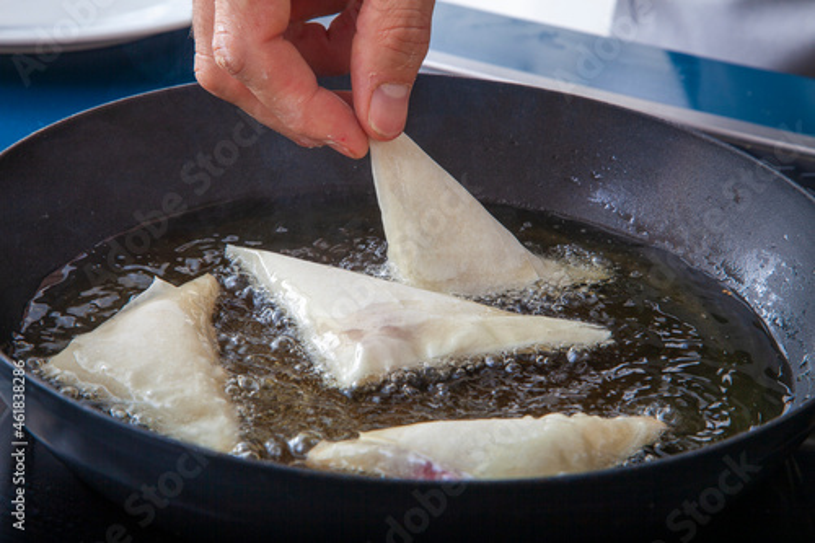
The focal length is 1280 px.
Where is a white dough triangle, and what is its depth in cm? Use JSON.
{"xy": [393, 318], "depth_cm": 39.0}
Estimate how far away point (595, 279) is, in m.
0.43
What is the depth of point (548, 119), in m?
0.49
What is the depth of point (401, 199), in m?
0.43
